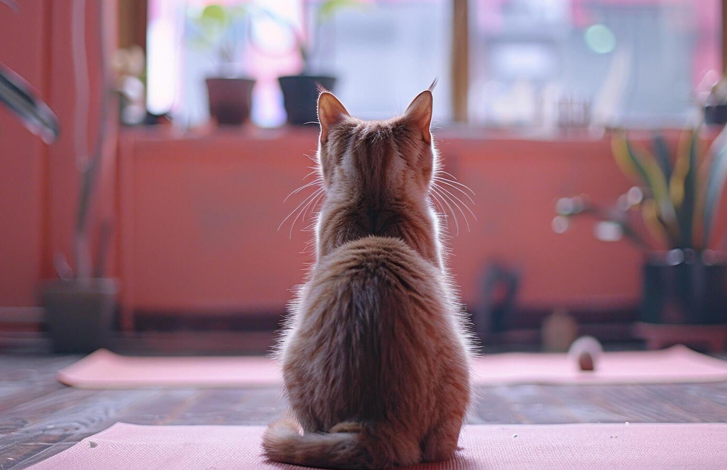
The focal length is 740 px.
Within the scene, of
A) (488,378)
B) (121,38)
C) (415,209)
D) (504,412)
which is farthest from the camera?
(121,38)

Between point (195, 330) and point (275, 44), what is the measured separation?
54.4 inches

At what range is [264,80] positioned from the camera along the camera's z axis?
3.53 m

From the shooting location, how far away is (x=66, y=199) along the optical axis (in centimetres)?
318

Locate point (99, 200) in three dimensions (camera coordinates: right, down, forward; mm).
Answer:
(-1130, -149, 3188)

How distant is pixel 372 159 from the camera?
3.98ft

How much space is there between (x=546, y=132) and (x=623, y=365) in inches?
52.3

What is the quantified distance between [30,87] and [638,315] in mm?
2767

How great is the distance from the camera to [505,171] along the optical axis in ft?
10.7

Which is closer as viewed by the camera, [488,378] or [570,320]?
[488,378]

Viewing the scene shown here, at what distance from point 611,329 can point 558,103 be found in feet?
3.44

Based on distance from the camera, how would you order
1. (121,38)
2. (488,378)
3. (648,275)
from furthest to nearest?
(121,38)
(648,275)
(488,378)

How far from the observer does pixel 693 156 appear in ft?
9.12

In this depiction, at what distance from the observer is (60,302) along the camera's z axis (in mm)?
2816

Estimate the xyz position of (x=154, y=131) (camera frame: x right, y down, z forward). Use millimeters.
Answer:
(-931, -460, 3315)

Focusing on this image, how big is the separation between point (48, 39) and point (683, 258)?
2726 millimetres

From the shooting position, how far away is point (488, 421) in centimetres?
155

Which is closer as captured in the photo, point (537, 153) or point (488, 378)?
point (488, 378)

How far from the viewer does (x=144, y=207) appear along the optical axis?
3.25m

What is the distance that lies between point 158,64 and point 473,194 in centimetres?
161

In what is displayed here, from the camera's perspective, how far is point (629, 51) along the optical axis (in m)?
3.55

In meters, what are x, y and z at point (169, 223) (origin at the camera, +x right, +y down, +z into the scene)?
(-0.84, -0.05, 3.23)

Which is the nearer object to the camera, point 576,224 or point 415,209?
point 415,209
